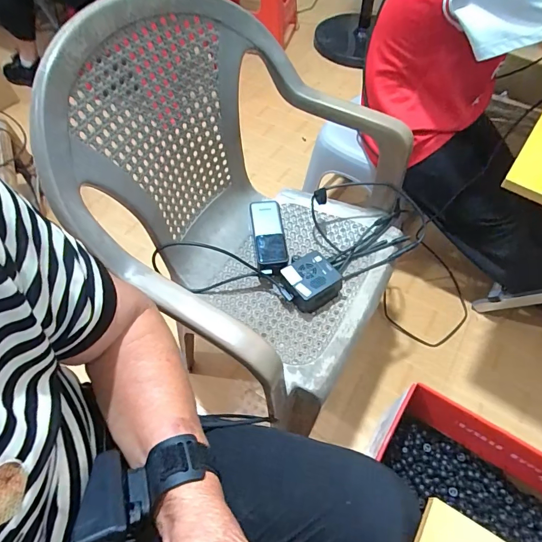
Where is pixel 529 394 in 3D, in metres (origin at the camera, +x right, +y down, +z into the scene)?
(0.582, 0.278, 0.852)

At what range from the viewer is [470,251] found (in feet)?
2.836

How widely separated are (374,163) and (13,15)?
4.492ft

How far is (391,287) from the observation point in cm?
100.4

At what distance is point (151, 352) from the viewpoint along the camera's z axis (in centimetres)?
33.1

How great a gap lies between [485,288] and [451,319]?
16.5cm

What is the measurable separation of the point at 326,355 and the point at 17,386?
41.9cm

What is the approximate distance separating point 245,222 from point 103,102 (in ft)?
1.083

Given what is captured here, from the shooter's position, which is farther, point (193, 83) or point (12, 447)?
point (193, 83)

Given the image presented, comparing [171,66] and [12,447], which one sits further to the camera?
[171,66]

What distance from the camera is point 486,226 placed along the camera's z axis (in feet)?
2.656

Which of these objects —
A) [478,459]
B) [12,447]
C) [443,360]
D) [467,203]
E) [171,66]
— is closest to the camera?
[12,447]

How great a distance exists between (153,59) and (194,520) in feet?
1.706

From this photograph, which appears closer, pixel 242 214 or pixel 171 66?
pixel 171 66

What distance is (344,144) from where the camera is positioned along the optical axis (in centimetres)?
84.3

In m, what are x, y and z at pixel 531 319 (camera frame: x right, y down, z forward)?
(0.660, 0.121, 0.957)

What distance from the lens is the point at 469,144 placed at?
750mm

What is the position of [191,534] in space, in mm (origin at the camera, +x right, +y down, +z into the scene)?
(-46, 154, 229)

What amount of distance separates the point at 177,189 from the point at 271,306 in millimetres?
242

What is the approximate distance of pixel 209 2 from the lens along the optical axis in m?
0.524

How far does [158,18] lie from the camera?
0.494 metres

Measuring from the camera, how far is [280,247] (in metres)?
0.654

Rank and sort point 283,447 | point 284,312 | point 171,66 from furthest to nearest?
point 284,312
point 171,66
point 283,447
